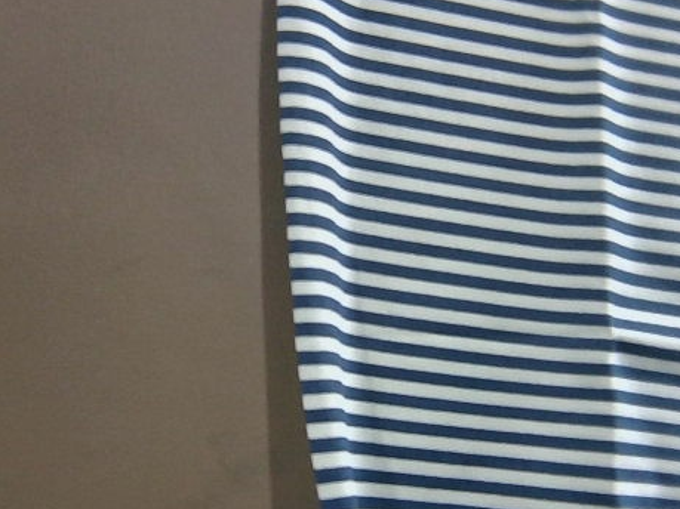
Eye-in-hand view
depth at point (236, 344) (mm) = 171
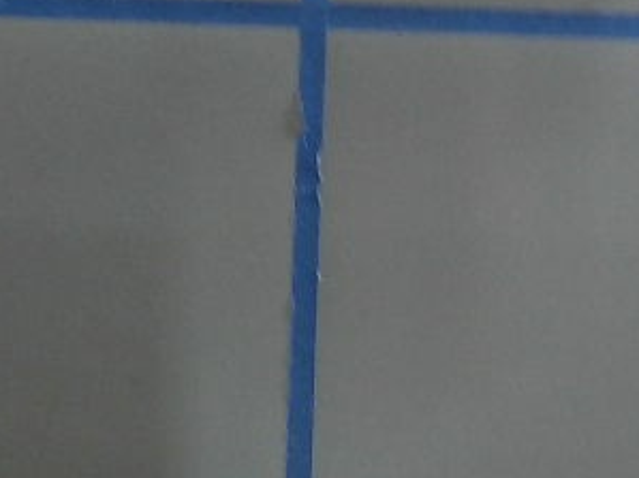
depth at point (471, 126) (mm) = 370
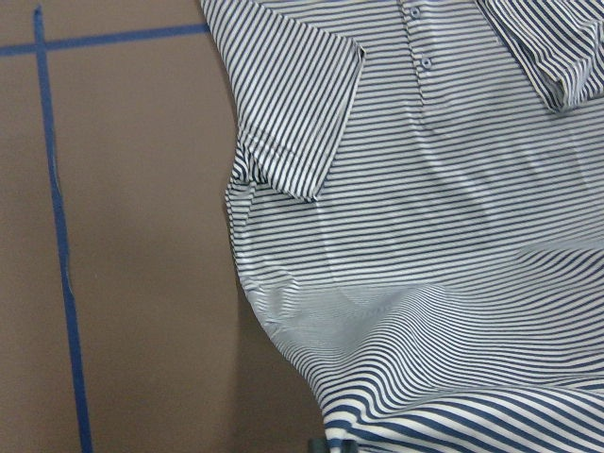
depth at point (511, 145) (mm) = 442
